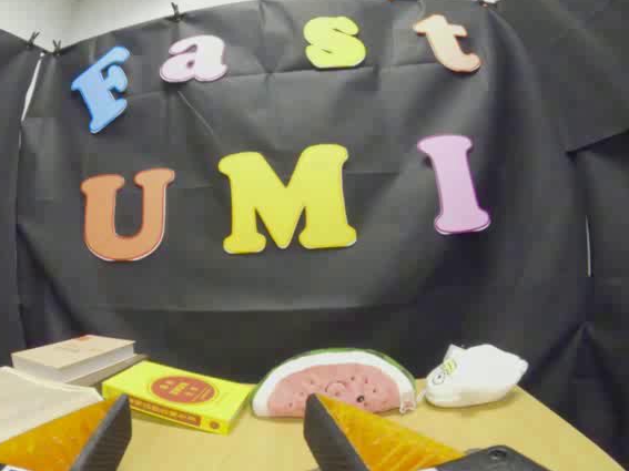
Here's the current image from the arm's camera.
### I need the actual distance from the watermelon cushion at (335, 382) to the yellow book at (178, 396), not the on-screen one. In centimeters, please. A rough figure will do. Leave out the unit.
29

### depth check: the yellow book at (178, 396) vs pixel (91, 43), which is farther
pixel (91, 43)

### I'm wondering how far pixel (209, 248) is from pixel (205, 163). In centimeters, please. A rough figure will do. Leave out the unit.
29

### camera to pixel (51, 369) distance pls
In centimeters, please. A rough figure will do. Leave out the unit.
51

